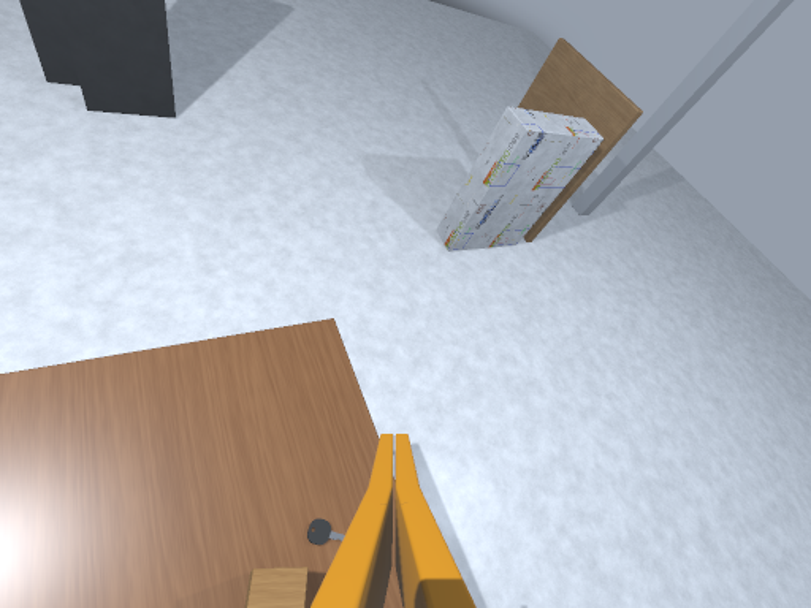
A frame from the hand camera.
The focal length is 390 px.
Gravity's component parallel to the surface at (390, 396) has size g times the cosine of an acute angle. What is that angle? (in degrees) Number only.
90
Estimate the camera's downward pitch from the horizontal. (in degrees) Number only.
48
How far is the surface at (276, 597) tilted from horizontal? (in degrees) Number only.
0
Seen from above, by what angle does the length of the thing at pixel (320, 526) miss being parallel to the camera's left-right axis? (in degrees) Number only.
12
